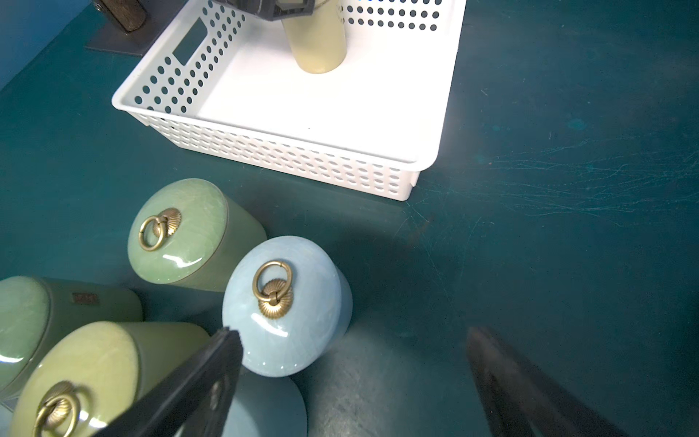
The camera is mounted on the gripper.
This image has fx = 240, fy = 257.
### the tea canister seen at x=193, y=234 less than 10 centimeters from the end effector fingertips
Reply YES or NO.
NO.

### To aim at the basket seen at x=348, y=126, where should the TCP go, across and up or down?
About 0.4 centimeters left and 3.4 centimeters up.

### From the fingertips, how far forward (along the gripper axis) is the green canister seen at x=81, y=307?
8.2 centimeters forward.

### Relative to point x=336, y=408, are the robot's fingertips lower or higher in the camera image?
In the camera image, the robot's fingertips appear higher than point x=336, y=408.

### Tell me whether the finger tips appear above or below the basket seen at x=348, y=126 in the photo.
The finger tips appear below the basket seen at x=348, y=126 in the photo.

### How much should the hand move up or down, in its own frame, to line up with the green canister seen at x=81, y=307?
It's 7.0 centimeters down.

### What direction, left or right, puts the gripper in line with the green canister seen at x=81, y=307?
Should be left.

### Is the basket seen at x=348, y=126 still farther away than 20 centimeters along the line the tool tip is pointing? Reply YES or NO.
YES.

